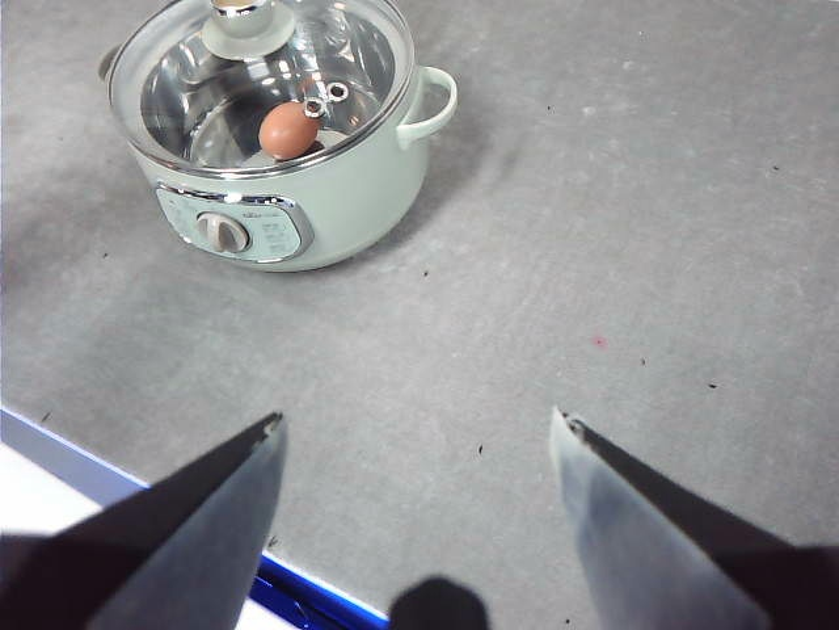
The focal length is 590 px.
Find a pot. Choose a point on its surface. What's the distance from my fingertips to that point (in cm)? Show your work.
Where the fingertips would meet: pixel (429, 427), depth: about 13.4 cm
Pot: pixel (348, 204), depth: about 45.2 cm
Ahead = object depth - fingertip depth = 45.2 - 13.4 = 31.8 cm
Right of the fingertips: about -6.3 cm
Down from the fingertips: about -11.0 cm
Straight-line distance = sqrt(ahead^2 + right^2 + down^2) = sqrt(31.8^2 + (-6.3)^2 + (-11.0)^2) = 34.2 cm
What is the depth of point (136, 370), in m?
0.485
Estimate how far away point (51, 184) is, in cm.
58.9
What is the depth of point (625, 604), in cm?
9.9
